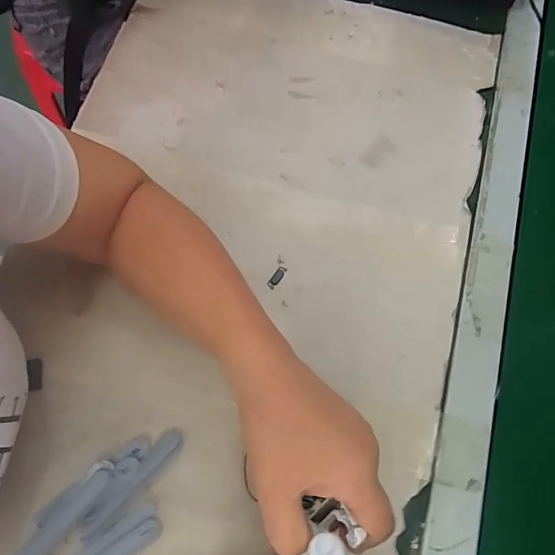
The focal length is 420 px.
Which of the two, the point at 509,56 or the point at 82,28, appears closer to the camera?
the point at 509,56

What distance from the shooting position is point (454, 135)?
42.1 centimetres

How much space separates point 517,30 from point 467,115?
0.136 metres

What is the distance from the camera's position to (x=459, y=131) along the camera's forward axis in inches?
16.58

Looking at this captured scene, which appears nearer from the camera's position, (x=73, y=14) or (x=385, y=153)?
(x=385, y=153)

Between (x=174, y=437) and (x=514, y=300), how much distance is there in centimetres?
66.8

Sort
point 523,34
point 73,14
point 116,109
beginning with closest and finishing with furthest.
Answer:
point 116,109
point 523,34
point 73,14

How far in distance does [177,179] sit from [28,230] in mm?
168

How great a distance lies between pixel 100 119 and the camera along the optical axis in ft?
1.352

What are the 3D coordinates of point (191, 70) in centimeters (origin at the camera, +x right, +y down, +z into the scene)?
(-9.0, -21.7, 43.5)

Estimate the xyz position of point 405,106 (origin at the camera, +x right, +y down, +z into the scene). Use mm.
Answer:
(135, -180, 438)

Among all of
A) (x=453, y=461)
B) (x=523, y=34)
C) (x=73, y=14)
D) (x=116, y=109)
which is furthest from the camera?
(x=73, y=14)

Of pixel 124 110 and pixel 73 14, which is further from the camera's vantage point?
pixel 73 14

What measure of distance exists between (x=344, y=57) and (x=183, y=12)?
0.185 m

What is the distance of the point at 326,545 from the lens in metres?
0.212

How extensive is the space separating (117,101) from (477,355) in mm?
420

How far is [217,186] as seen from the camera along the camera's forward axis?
402mm

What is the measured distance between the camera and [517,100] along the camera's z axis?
1.442 feet

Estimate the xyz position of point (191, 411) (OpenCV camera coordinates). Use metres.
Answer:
(-0.071, 0.111, 0.345)

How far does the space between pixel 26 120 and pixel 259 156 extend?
21.2 centimetres

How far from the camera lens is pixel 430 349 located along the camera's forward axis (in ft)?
1.192

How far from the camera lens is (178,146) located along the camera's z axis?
41.2 cm

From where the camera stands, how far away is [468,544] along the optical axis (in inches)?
12.77
